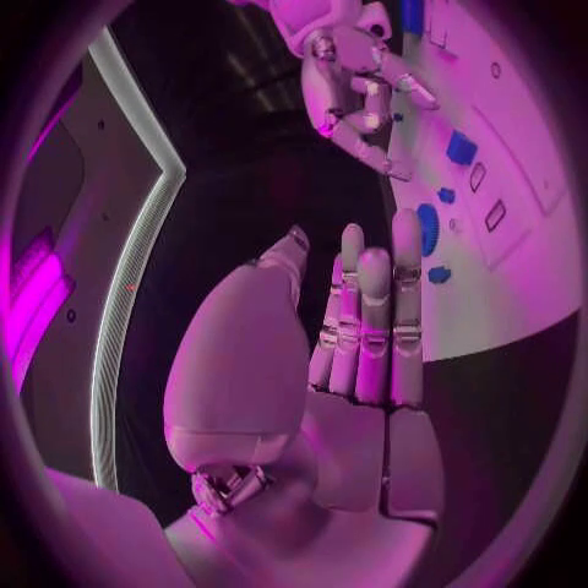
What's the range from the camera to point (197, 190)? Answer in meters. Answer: 1.12 m.
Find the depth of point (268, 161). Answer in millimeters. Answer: 1017 mm.
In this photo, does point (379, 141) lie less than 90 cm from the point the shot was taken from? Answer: Yes.
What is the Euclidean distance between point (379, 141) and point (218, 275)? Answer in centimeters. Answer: 81 cm.
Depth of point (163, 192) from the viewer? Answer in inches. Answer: 45 in.
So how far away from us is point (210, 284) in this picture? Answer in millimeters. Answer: 789 mm.
